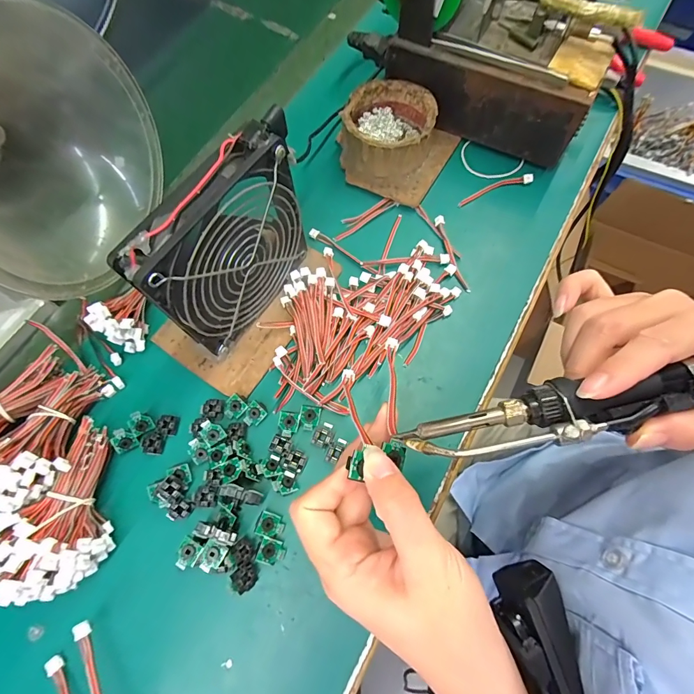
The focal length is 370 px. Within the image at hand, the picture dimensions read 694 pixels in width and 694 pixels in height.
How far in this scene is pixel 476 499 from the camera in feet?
1.27

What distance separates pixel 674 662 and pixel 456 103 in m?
0.41

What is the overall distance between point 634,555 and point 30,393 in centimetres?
40.6

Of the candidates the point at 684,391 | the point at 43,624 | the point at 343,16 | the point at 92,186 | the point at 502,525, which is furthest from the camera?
the point at 343,16

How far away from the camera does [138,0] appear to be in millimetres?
464

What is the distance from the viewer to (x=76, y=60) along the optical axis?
0.24 m

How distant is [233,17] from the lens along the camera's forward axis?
45.7cm

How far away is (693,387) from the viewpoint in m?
0.17

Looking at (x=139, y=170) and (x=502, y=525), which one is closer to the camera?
(x=139, y=170)

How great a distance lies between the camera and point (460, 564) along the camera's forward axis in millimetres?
163

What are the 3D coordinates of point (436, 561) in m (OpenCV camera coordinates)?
(0.038, 0.091, 0.158)

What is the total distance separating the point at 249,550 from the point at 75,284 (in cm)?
23.2

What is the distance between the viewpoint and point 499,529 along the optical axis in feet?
1.15

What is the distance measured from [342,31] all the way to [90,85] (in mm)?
300

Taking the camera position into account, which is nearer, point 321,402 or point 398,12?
point 321,402

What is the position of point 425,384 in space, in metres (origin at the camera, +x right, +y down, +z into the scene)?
(0.061, 0.029, 0.292)

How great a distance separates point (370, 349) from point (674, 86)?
1.20 meters

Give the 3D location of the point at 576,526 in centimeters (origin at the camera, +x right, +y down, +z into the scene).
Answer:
(15.4, 12.1, 25.0)

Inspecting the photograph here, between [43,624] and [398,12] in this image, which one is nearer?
[43,624]

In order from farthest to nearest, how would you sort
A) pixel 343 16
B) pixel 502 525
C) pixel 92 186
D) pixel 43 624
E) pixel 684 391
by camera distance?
pixel 343 16 → pixel 502 525 → pixel 92 186 → pixel 43 624 → pixel 684 391

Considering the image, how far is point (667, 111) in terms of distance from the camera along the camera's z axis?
88.4cm

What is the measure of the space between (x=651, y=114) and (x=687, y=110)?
0.421 feet

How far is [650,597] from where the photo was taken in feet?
0.61
